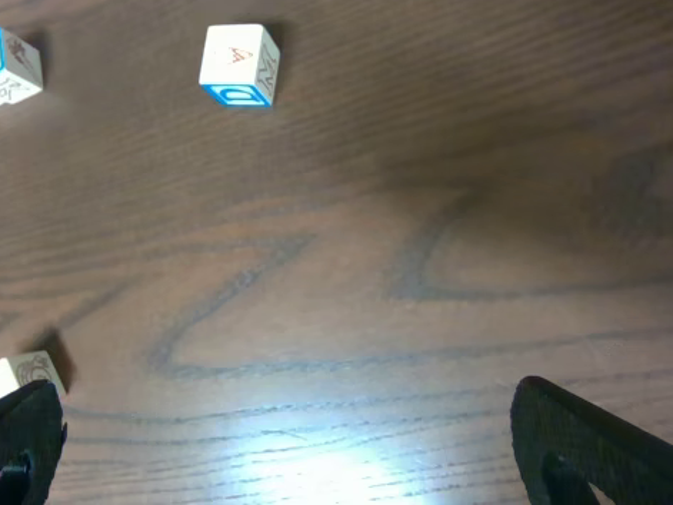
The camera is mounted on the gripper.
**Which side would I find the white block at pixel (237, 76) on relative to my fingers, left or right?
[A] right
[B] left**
[B] left

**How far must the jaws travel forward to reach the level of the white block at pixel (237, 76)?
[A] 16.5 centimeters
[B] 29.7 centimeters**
[A] 16.5 centimeters

